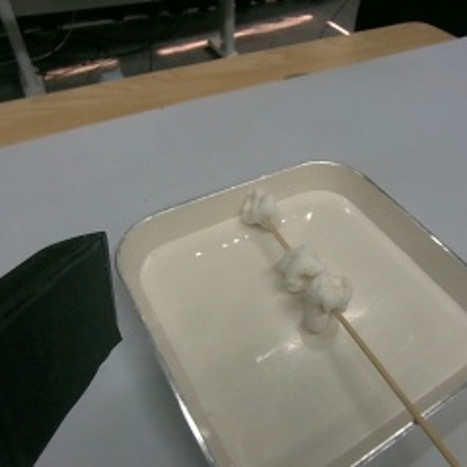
The width across the white marshmallow at [257, 211] works out to 21 millimeters.
